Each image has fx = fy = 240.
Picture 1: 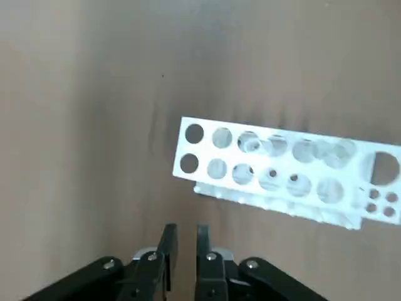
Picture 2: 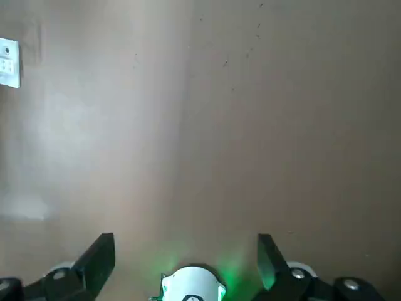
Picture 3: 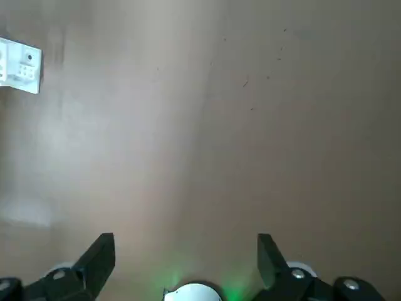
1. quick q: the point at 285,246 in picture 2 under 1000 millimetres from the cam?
yep
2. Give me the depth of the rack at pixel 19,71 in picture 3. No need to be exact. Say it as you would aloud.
five hundred thirty-seven millimetres
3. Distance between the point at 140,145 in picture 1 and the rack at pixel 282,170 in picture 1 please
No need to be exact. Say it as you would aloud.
two hundred forty-one millimetres
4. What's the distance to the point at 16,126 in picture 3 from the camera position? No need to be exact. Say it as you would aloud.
five hundred eighty-three millimetres
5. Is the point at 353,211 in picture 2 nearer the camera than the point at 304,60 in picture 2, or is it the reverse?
the point at 304,60 in picture 2
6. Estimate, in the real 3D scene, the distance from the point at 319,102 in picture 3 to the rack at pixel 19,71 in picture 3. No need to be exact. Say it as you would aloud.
six hundred sixty-seven millimetres
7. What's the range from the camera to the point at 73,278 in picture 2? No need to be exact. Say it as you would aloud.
ninety-five millimetres
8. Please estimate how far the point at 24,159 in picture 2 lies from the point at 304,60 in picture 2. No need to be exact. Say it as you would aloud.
seven hundred eleven millimetres
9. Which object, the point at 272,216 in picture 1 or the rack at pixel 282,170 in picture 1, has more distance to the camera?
the point at 272,216 in picture 1
